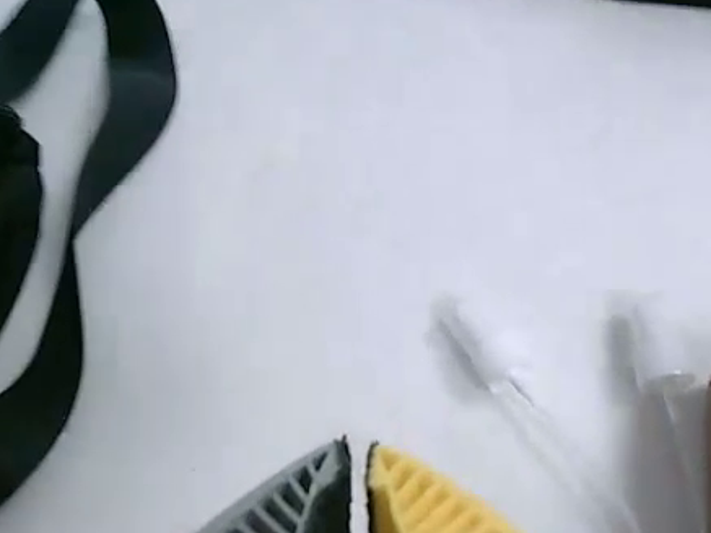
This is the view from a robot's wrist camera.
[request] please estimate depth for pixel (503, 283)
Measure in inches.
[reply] 13.3
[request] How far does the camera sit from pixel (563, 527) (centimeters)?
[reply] 28.7
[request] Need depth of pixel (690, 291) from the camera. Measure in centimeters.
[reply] 32.4
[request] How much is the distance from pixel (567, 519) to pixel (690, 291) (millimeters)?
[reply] 118
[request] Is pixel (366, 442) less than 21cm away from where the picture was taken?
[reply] No.
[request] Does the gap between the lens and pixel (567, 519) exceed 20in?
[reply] No.
